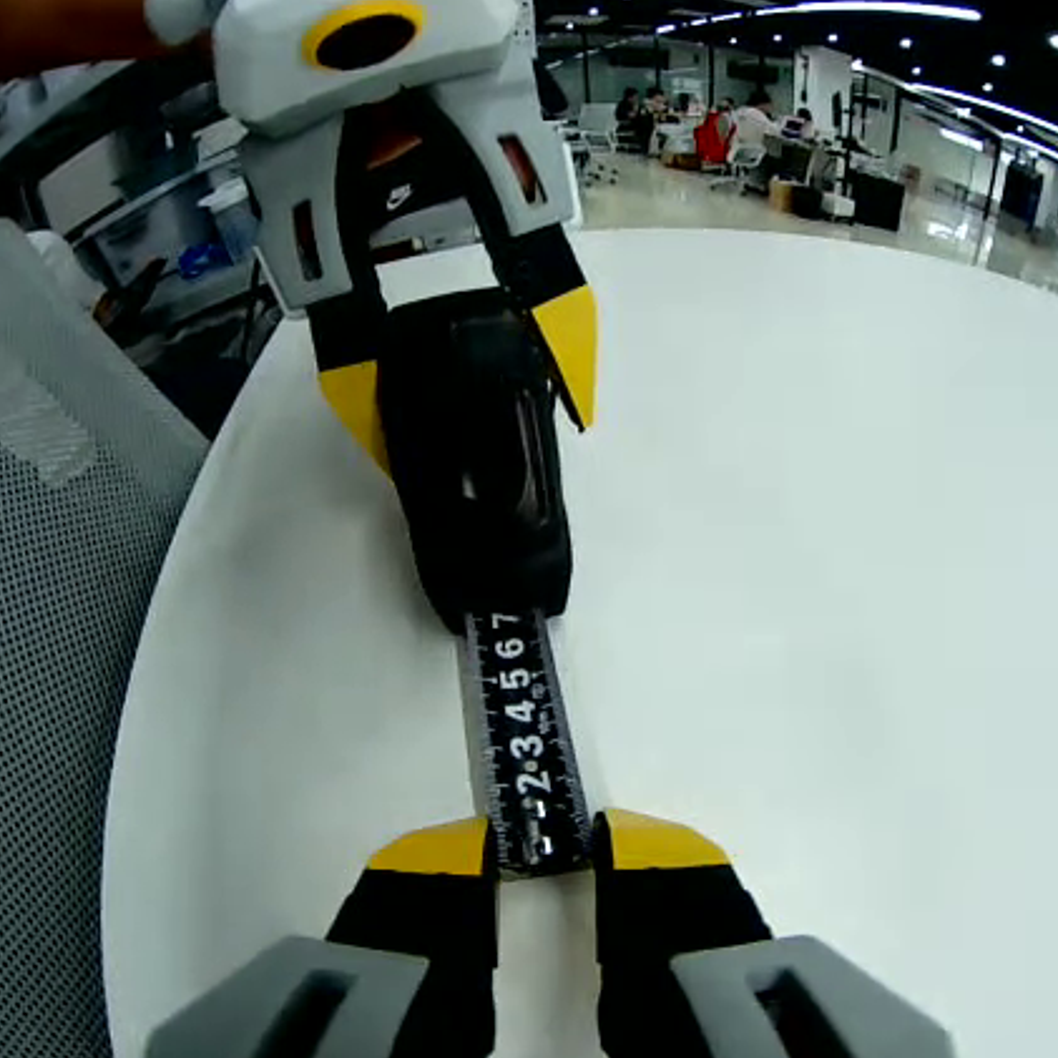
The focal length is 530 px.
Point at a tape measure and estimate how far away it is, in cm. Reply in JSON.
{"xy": [539, 812], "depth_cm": 11.3}
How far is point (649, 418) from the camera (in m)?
0.233
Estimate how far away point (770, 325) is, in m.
0.301
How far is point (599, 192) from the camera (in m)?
3.405
